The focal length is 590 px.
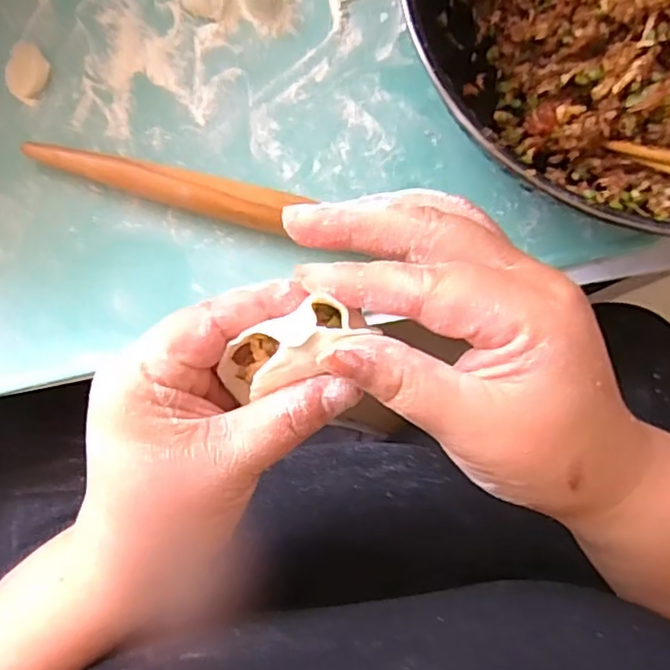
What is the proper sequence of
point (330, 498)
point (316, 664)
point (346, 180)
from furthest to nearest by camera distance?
1. point (346, 180)
2. point (330, 498)
3. point (316, 664)

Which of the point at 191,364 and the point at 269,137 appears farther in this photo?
the point at 269,137

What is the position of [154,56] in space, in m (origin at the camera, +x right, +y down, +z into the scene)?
(-0.124, -0.185, 0.417)

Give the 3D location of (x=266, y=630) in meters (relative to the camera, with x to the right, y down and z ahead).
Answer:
(-0.024, 0.102, 0.191)

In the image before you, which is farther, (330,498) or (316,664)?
(330,498)

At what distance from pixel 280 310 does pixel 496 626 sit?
0.414 ft

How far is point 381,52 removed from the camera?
0.444 m

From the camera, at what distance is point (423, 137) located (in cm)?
43.6

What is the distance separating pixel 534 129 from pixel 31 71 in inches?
13.18

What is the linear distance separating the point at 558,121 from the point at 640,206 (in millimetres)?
77

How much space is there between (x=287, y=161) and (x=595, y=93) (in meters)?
0.200

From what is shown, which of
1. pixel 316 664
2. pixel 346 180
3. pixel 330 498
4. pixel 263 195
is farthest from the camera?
pixel 346 180

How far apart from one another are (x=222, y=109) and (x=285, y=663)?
356mm

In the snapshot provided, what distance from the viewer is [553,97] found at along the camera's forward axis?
433 mm

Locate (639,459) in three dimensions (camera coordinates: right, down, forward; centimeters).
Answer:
(9.8, 4.2, 20.0)

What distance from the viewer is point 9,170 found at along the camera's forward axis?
0.386 meters

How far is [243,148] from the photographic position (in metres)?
0.415

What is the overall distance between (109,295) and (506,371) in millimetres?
283

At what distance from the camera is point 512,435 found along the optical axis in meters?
0.183

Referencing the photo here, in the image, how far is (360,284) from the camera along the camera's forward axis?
188 mm

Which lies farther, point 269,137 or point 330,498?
point 269,137

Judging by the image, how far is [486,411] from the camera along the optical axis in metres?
0.184

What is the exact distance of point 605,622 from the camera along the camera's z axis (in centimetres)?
19.6
